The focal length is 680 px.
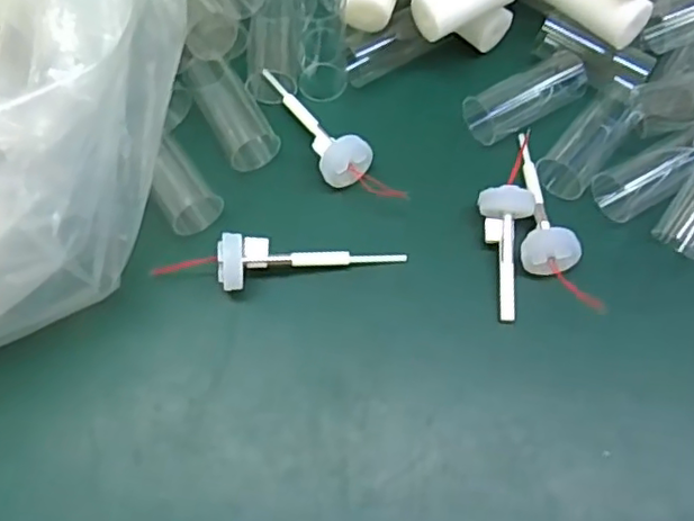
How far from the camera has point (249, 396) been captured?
24.1 cm

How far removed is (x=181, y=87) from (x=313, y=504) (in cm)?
17.1

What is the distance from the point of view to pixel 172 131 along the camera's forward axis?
281 millimetres

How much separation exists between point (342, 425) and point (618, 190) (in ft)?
0.46

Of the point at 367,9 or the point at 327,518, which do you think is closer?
the point at 327,518

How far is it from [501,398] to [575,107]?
0.406 feet

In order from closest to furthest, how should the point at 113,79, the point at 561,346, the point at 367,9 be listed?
the point at 113,79 < the point at 561,346 < the point at 367,9

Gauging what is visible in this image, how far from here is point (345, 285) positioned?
25.6 centimetres

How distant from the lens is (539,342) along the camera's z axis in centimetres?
24.5

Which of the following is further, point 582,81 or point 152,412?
point 582,81

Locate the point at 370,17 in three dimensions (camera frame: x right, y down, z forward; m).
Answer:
(0.010, -0.098, 0.272)

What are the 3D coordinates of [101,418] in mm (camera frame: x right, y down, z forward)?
(-85, 54, 239)

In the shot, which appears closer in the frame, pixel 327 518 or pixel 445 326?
pixel 327 518

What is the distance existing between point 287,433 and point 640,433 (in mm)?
120

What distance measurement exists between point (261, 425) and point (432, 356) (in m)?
0.07

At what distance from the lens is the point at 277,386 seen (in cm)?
24.2

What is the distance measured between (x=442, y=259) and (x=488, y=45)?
104 mm

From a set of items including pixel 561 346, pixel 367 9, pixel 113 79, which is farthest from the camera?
pixel 367 9

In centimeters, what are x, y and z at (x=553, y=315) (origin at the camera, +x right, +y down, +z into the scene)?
(7.5, 2.0, 24.8)

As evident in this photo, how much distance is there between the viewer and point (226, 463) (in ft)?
0.76

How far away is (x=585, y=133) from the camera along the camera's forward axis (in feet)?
0.90

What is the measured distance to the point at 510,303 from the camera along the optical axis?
0.817 feet

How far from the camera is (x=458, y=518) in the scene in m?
0.22
